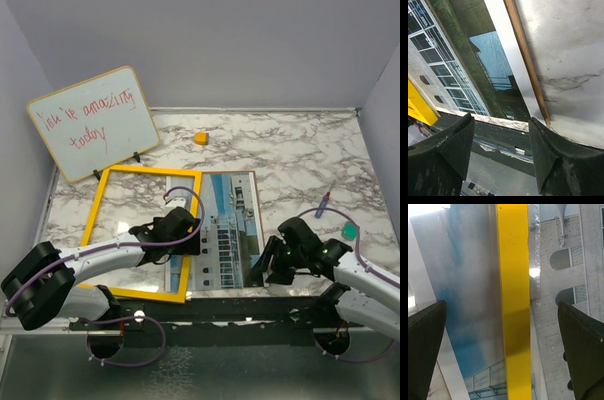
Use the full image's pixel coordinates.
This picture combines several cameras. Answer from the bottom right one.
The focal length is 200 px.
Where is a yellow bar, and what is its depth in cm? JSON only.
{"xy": [511, 283], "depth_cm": 14.3}
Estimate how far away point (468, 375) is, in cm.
18.0
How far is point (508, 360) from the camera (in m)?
0.156
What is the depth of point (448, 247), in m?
0.149
